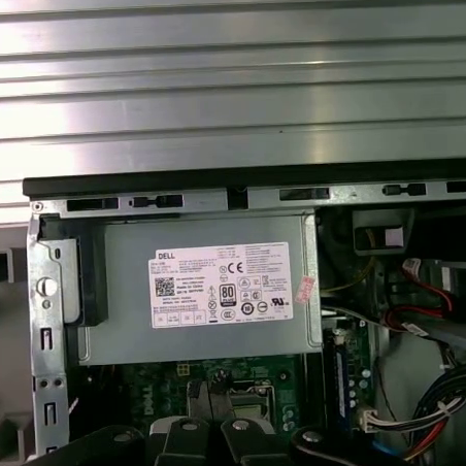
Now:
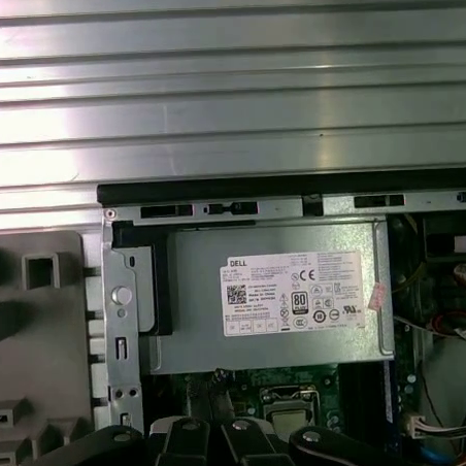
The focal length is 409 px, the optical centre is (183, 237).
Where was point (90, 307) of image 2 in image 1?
hidden
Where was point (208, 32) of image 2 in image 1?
[167, 29]
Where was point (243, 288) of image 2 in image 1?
[171, 280]
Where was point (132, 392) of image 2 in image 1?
[57, 382]
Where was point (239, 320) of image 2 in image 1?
[167, 312]
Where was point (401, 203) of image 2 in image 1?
[327, 196]
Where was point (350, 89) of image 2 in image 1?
[308, 86]
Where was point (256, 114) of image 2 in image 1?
[214, 111]
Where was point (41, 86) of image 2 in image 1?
[2, 83]
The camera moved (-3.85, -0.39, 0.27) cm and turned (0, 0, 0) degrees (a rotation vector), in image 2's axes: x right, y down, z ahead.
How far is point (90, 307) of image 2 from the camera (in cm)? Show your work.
Match in image 1: hidden, so can't triangulate
Depth by eye ≈ 37.3 cm
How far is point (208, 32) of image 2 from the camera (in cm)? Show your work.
Match in image 1: (167, 29)
Lens distortion: small
With the camera's turn undone = (167, 29) rotated by (0, 0, 0) degrees = (167, 29)
Disparity in x = 167 − 208 = -41 px
Pixels from centre = 167 − 183 = -16 px
Depth = (focal length × move right − pixels from centre × move ahead) / disparity = (409 × (-3.85) − (-16) × 0.27) / (-41) = (-1574.65 − (-4.32)) / (-41) = -1570.33 / (-41) = 38.3 cm
